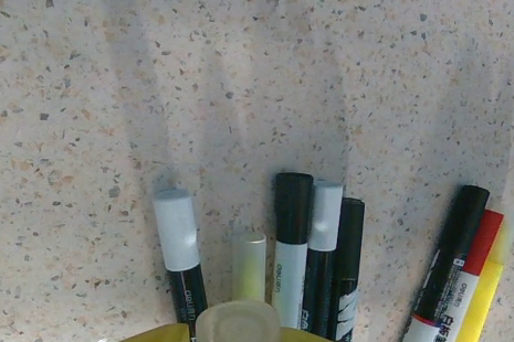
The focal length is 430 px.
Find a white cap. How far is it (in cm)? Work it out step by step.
Location: (172, 203)
Edge pixels: (170, 189), (183, 270)
Size in pixels = √((183 - 170)² + (270 - 189)²) = 82 px
Physical size ≈ 3.4 cm
Depth = focal length · physical size / size in pixels = 430 · 3.4 / 82 = 17.8 cm
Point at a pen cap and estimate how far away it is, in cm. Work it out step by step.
Location: (293, 186)
Edge pixels: (288, 243), (295, 173)
Size in pixels = √((295 - 288)² + (243 - 173)²) = 70 px
Physical size ≈ 3.2 cm
Depth = focal length · physical size / size in pixels = 430 · 3.2 / 70 = 19.7 cm
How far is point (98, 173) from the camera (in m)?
0.170
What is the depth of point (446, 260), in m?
0.239
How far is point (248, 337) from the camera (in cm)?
8.0
